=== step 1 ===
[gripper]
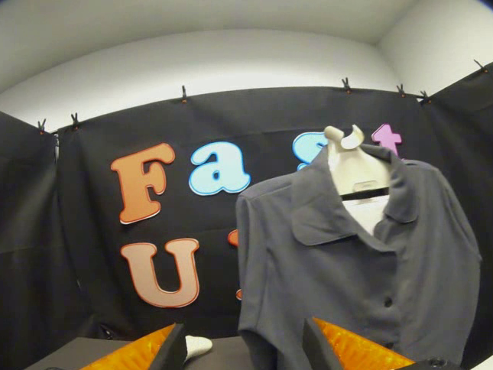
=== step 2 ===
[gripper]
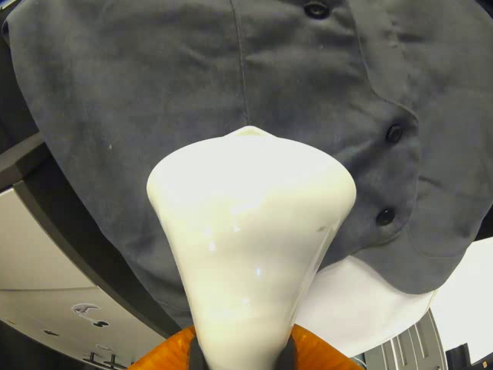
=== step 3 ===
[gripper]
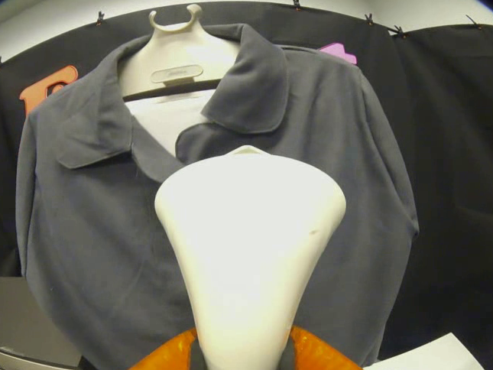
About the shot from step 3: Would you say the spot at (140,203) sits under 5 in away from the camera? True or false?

false

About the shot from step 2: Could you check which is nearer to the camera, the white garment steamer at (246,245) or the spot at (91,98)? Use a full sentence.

When the white garment steamer at (246,245) and the spot at (91,98) are compared by distance to the camera, the closer is the white garment steamer at (246,245).

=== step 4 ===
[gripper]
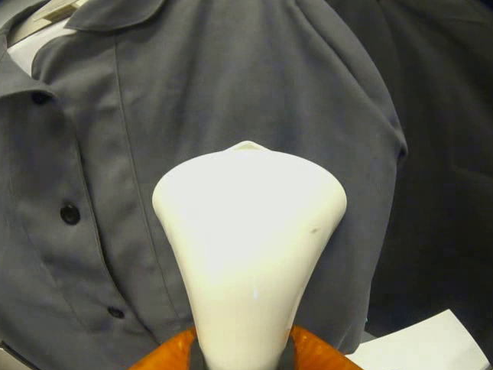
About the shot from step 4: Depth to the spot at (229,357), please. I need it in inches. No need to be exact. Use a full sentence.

The distance from the camera to the spot at (229,357) is 3 in.

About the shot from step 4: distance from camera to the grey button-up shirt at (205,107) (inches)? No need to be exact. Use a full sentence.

The distance from the camera to the grey button-up shirt at (205,107) is 6 in.

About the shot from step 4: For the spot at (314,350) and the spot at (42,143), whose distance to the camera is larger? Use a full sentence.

Between the spot at (42,143) and the spot at (314,350), the one that lies farther from the camera is the spot at (42,143).

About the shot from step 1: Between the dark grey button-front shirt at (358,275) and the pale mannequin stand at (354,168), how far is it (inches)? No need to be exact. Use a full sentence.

The pale mannequin stand at (354,168) and the dark grey button-front shirt at (358,275) sit about 8 in from each other.

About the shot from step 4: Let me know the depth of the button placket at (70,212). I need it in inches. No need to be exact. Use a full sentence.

From the lens, the button placket at (70,212) is about 5 in away.

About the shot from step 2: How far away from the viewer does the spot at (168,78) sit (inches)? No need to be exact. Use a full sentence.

In camera coordinates, the spot at (168,78) has a depth of 6 in.

